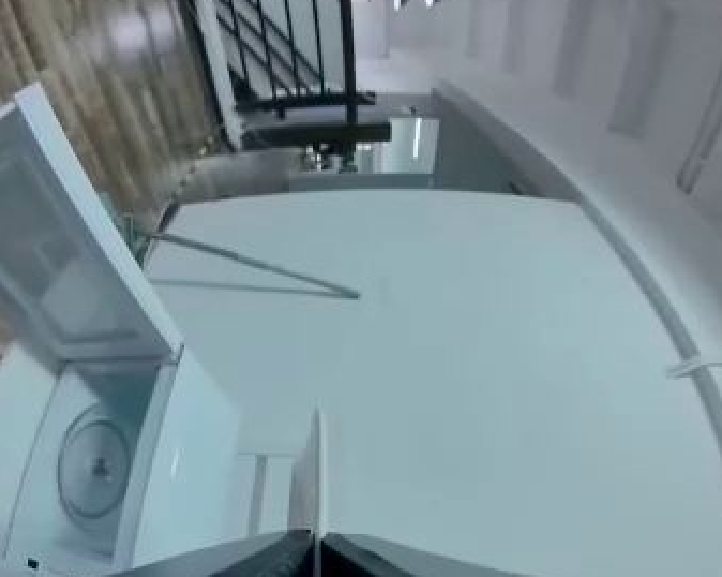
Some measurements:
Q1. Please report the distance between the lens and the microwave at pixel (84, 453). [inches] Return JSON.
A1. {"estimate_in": 14}

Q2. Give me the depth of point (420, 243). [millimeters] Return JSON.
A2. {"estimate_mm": 1204}

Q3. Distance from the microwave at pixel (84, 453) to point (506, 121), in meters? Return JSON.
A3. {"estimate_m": 3.00}

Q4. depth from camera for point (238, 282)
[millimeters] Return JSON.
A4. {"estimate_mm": 1022}

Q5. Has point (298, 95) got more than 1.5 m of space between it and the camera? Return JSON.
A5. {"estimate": true}

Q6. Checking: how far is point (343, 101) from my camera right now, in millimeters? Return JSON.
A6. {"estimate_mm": 2441}

